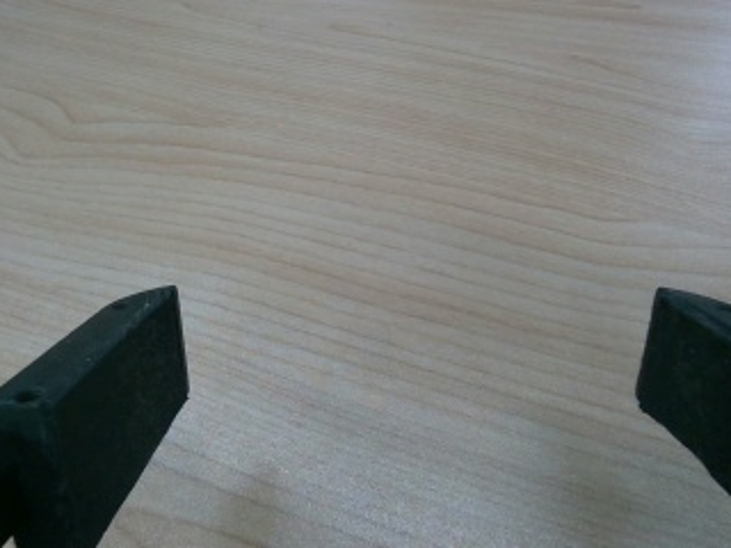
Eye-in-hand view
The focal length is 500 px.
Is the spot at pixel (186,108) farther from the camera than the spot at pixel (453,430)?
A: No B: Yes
B
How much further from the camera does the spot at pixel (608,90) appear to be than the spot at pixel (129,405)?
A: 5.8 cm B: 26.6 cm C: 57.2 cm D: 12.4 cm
D
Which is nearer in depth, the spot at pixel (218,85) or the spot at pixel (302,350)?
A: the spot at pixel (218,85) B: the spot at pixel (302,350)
B
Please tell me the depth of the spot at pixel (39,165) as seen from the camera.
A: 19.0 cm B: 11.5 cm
A
